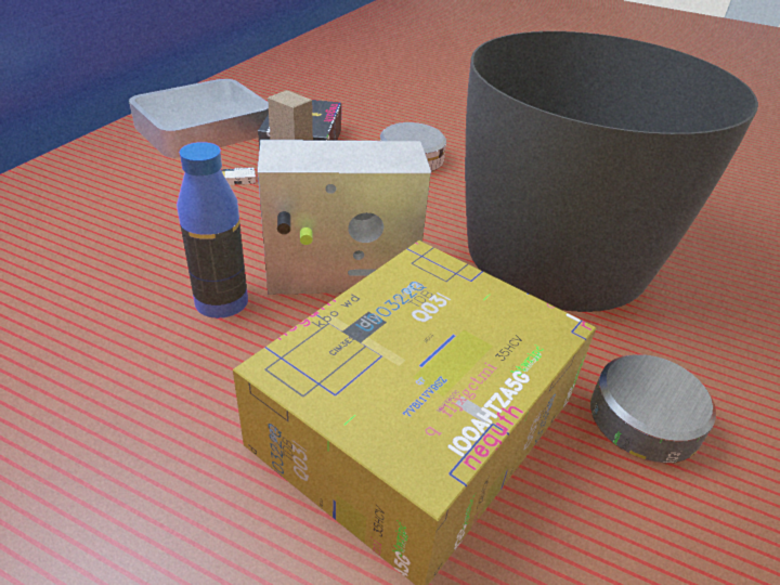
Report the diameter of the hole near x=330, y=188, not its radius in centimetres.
Approximately 0.9 cm
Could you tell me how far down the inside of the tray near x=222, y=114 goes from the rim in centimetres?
Approximately 3.0 cm
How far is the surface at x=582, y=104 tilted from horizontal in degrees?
Approximately 84 degrees
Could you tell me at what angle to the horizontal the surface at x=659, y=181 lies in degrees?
Approximately 85 degrees
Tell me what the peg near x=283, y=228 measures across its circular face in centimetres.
Approximately 1.1 cm
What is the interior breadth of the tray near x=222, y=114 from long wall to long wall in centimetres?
Approximately 11.3 cm
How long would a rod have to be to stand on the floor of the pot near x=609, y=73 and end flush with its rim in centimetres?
Approximately 18.7 cm
